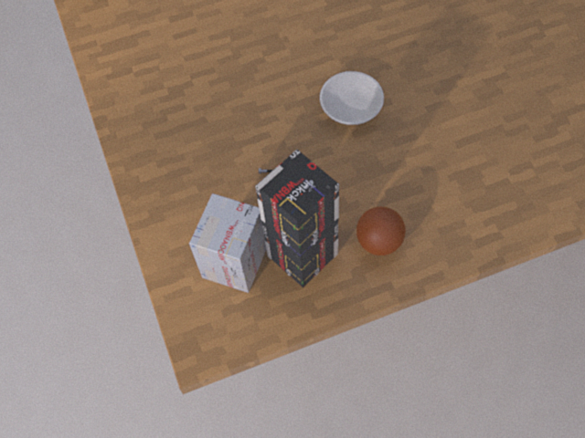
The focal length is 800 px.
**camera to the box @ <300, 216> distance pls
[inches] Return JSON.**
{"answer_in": 36}

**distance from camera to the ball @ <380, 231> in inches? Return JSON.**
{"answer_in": 41}

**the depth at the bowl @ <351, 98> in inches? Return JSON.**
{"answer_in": 48}

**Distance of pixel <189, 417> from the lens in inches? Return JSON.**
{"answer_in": 76}

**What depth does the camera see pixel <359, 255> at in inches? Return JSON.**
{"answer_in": 44}

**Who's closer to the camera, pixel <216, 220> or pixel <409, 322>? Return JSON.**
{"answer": "pixel <216, 220>"}

